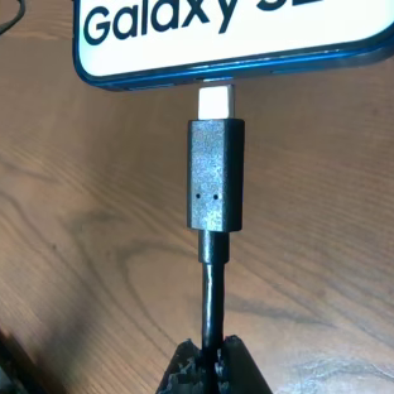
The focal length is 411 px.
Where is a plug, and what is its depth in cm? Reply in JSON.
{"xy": [216, 177], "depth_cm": 8.8}
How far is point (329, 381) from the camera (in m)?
0.255
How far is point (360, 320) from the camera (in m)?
0.252
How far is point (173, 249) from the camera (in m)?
0.359
